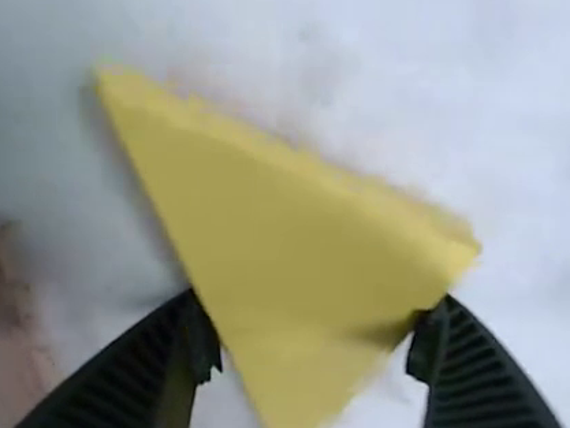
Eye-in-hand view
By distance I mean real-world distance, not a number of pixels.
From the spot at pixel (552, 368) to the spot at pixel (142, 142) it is 9.7 cm.
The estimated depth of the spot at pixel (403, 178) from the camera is 10.7 cm.
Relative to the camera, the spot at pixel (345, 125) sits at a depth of 10.0 cm.
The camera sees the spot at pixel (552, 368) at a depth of 13.5 cm.
